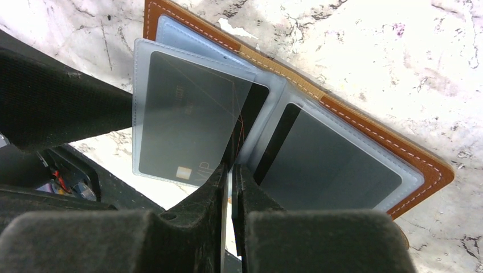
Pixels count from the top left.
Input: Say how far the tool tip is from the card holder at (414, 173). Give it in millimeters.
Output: Approx. 92 millimeters
